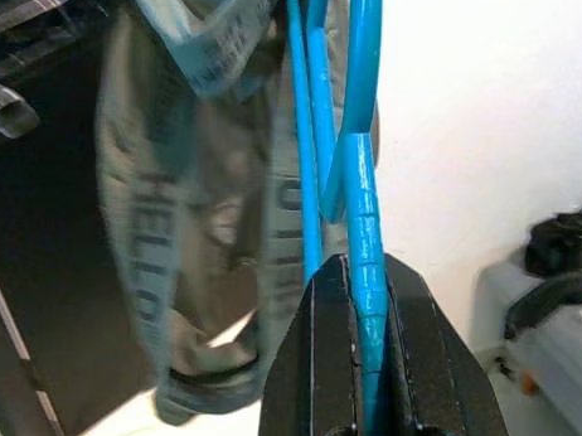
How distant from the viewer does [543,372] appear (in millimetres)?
933

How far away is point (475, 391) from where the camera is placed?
0.228 feet

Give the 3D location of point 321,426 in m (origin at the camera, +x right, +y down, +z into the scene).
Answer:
(0.004, 0.026, 0.063)

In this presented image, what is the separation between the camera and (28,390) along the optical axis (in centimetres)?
109.4

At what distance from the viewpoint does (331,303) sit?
3.16 inches

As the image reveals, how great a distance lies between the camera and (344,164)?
0.090 metres

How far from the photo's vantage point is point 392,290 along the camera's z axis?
0.083m

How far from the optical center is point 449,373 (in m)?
0.071

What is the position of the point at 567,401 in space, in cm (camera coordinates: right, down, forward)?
(48.8, 32.4, 88.6)

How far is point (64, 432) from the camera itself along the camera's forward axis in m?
1.200

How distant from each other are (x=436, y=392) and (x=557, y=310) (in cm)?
97.4

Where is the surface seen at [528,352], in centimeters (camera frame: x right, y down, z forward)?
(45.4, 25.6, 96.2)

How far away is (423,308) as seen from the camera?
0.263 feet

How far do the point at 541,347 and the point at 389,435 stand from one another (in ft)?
3.184
